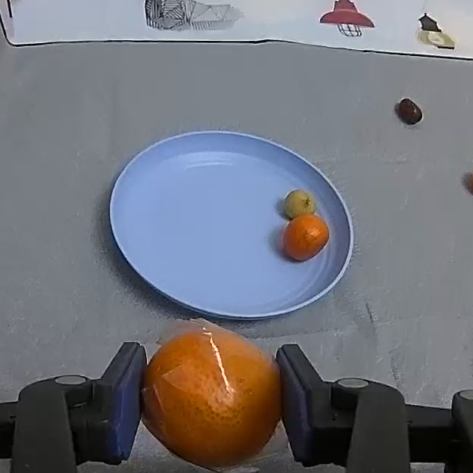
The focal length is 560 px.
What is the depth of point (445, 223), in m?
0.50
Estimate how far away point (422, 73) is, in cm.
67.6
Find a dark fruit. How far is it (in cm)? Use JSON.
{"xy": [409, 110], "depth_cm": 60.1}
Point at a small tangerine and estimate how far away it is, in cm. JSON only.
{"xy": [305, 238], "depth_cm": 43.8}
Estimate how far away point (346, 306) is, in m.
0.43
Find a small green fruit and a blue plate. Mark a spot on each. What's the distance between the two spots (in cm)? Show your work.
Small green fruit: at (297, 203), depth ≈ 47.3 cm
Blue plate: at (201, 261), depth ≈ 43.9 cm
Difference in the image plane ≈ 9.3 cm
Depth difference = 47.3 - 43.9 = 3.4 cm
Straight-line distance = √(difference in the image plane² + depth difference²) = √(9.3² + 3.4²) = 9.9 cm
